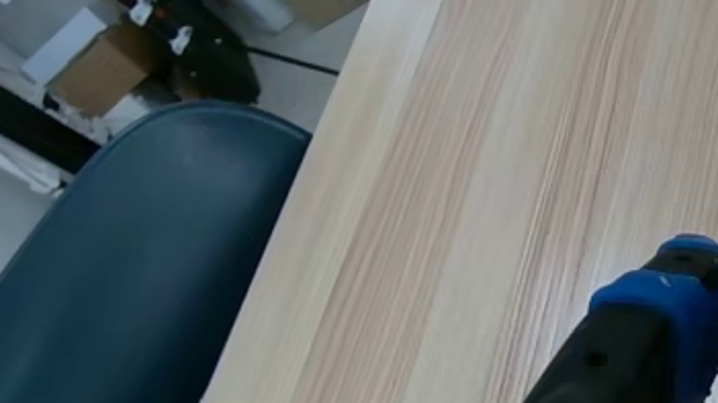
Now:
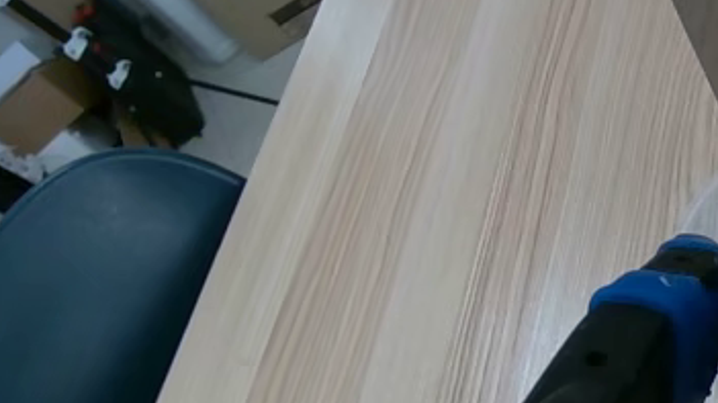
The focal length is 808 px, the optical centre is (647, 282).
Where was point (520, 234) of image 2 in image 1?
[579, 189]
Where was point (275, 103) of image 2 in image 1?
[333, 71]
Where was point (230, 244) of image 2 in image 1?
[296, 196]
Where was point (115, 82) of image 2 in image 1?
[177, 48]
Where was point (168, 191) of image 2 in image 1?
[239, 143]
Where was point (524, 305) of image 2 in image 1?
[582, 257]
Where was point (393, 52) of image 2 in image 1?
[456, 12]
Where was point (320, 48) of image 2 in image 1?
[382, 14]
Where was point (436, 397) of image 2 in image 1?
[495, 344]
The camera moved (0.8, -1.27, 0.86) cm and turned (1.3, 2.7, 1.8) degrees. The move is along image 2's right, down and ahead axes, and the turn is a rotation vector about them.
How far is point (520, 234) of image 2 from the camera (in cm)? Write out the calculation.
In image 1: (579, 189)
Lens distortion: small
With the camera's turn undone = (579, 189) rotated by (-1.3, -2.7, -1.8) degrees = (538, 210)
Disparity in y = 210 - 234 = -24 px
Pixels from centre = 210 - 282 = -72 px
Depth = (focal length × move down - pixels from centre × move ahead) / disparity = (808 × (-1.27) - (-72) × 0.86) / (-24) = (-1026.16 - (-61.92)) / (-24) = -964.24 / (-24) = 40.2 cm
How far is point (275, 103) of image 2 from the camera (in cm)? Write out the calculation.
In image 1: (333, 71)
Lens distortion: small
With the camera's turn undone = (333, 71) rotated by (-1.3, -2.7, -1.8) degrees = (284, 97)
Disparity in x = 284 - 275 = 9 px, too small to triangulate
Depth by eye ≈ 186.0 cm
